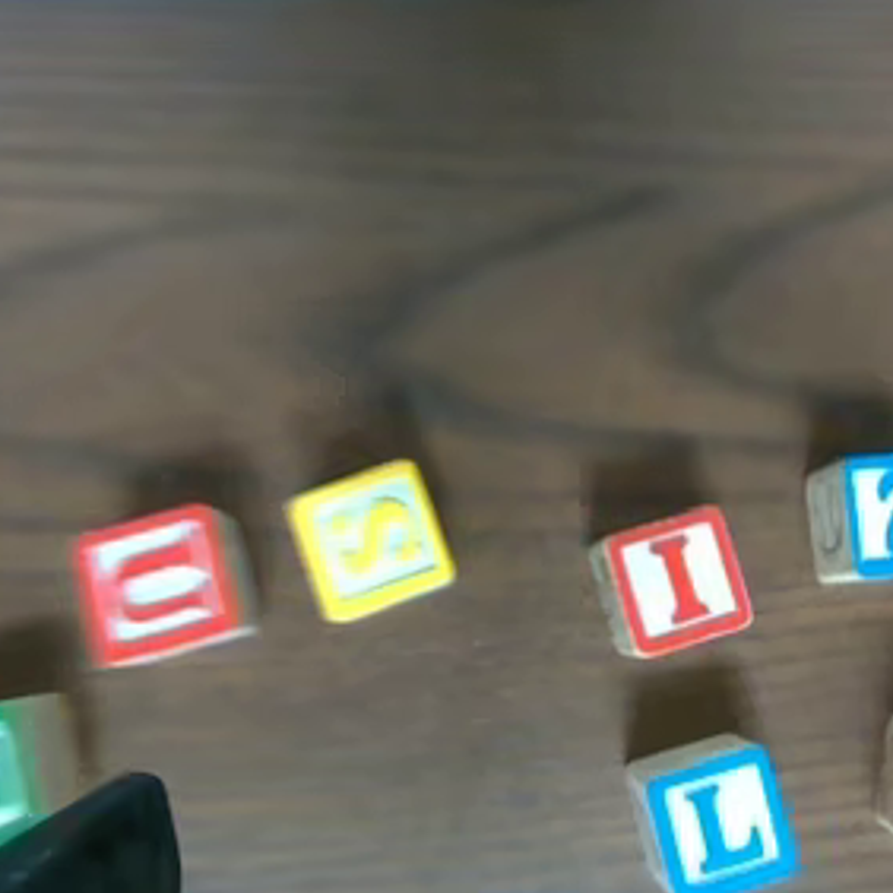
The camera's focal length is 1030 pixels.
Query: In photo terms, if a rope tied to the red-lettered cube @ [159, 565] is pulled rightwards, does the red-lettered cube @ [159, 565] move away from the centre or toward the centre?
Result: toward the centre
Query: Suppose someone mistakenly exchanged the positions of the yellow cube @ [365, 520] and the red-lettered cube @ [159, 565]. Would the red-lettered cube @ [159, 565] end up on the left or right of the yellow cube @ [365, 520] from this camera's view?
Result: right
